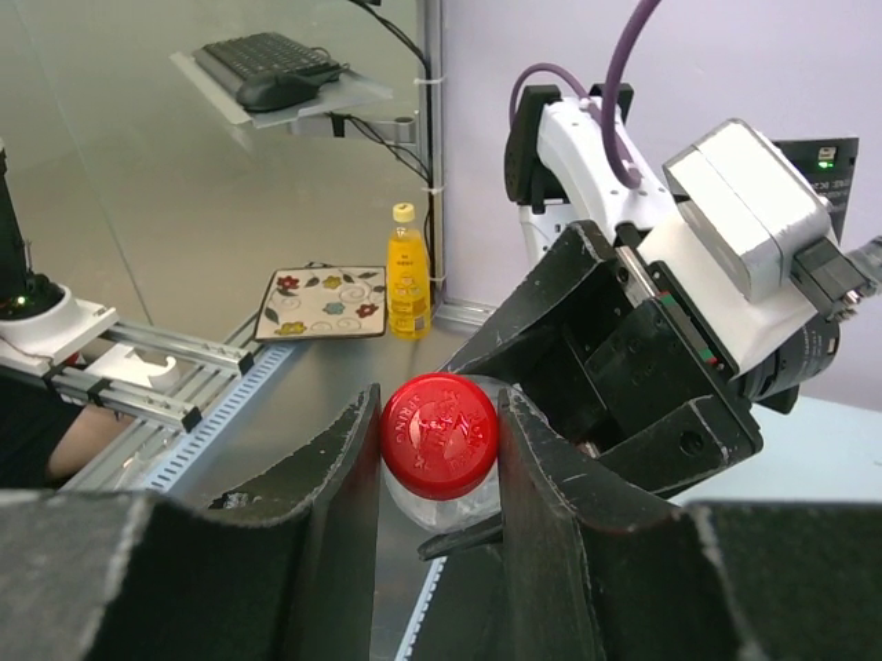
Question: If a grayscale depth render shows close things white and distant things black, which would be whiter, the small bottle at <408, 295> or the red cap at <438, 419>?
Answer: The red cap

Question: A helper must lay a rope straight from the camera to one object. Which requires the shortest rope, the red cap at <438, 419> or the small bottle at <408, 295>?
Answer: The red cap

Question: Using screen coordinates where y increases downward, is the dy needed to move a cursor from the small bottle at <408, 295> to the red cap at <438, 419> positive or negative?
Answer: Positive

